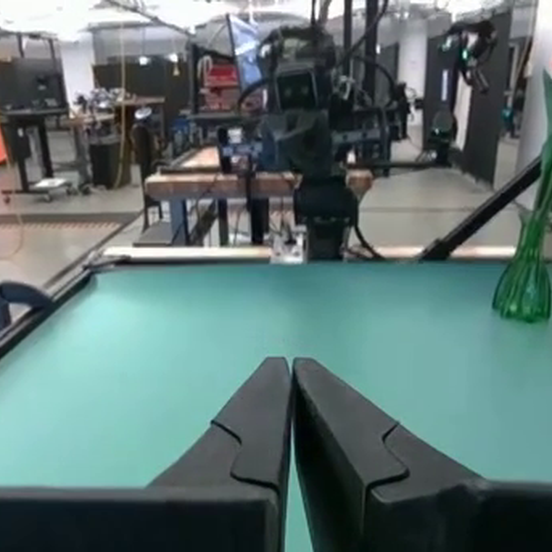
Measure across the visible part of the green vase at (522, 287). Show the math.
Actual size ≈ 11.1 cm
Endpoints: (522, 227), (522, 321)
Size in the image = 321 - 227 = 94 px
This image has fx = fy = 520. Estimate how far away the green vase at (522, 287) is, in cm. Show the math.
Depth = focal length * actual size / size in the image = 520 * 11.1 / 94 = 61.4 cm
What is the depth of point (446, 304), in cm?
66.3
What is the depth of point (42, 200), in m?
5.51
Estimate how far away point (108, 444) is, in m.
0.43
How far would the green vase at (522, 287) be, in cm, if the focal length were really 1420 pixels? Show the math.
Depth = focal length * actual size / size in the image = 1420 * 11.1 / 94 = 167.7 cm
